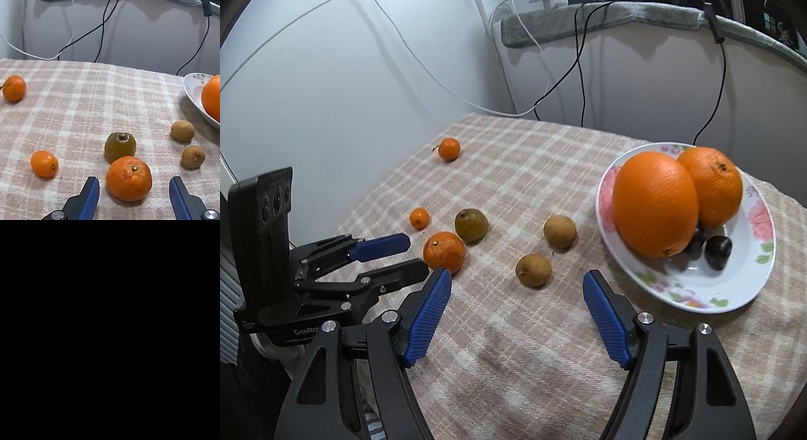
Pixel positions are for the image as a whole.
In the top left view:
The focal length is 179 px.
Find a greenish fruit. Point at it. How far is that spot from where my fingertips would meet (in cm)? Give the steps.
Where the fingertips would meet: pixel (134, 181), depth ≈ 13.1 cm
Greenish fruit: pixel (120, 146), depth ≈ 16.7 cm
Ahead = object depth - fingertip depth = 16.7 - 13.1 = 3.6 cm
Right of the fingertips ≈ -1.3 cm
Down from the fingertips ≈ -2.4 cm
Total distance = √(ahead² + right² + down²) = √(3.6² + (-1.3)² + (-2.4)²) = 4.5 cm
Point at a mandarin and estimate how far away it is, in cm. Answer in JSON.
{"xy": [129, 178], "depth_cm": 13.5}
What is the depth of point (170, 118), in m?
0.253
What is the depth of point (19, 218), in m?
0.115
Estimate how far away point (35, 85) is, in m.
0.244
